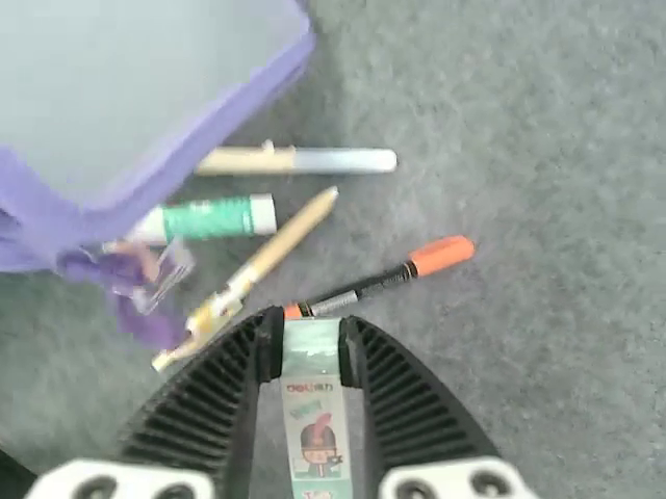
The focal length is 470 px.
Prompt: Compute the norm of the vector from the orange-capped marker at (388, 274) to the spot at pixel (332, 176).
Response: 7.0 centimetres

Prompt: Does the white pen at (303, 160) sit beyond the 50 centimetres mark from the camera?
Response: No

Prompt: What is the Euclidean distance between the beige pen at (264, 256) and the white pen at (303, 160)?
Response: 6.1 centimetres

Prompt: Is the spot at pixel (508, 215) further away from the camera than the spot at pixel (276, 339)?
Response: Yes

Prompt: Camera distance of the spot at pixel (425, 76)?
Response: 30.2 centimetres

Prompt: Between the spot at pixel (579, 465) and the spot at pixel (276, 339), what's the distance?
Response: 27.9 centimetres

